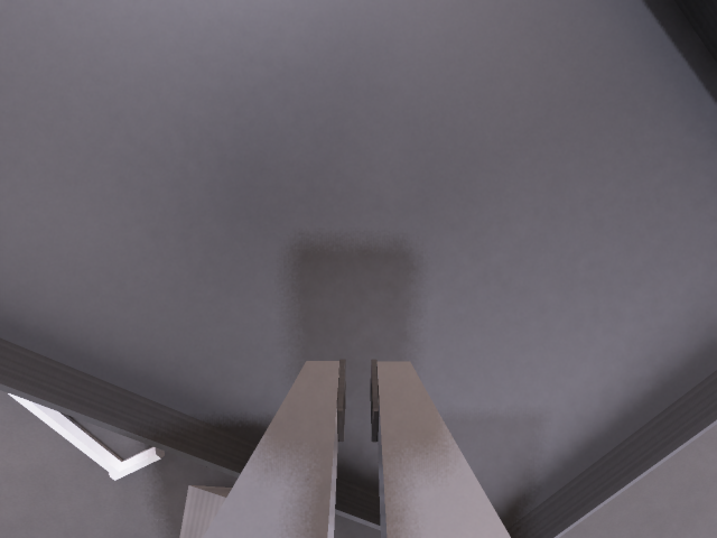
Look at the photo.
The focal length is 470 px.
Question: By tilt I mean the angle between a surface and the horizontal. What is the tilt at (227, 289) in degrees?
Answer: 0

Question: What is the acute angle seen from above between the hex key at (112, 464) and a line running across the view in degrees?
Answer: 64

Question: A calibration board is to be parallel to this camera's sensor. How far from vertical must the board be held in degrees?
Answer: 60

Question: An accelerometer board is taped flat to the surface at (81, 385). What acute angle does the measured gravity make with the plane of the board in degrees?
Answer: 0

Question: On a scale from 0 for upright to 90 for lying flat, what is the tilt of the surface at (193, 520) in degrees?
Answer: 73

